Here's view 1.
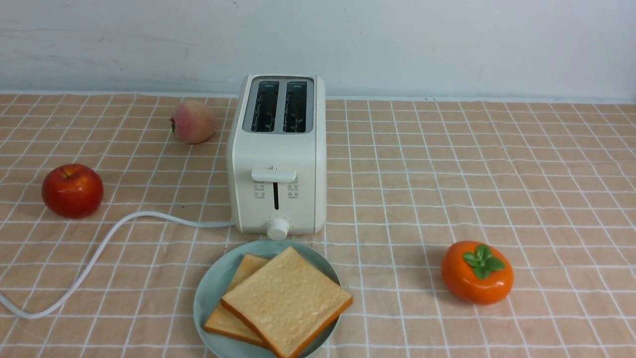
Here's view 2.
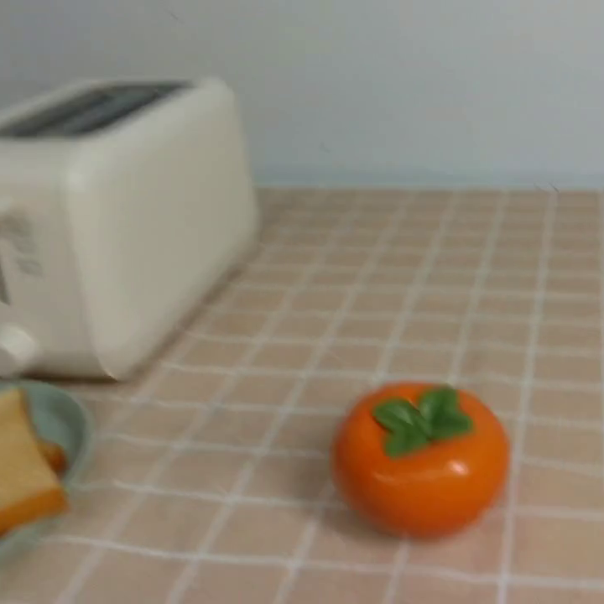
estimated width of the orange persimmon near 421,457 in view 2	83 mm
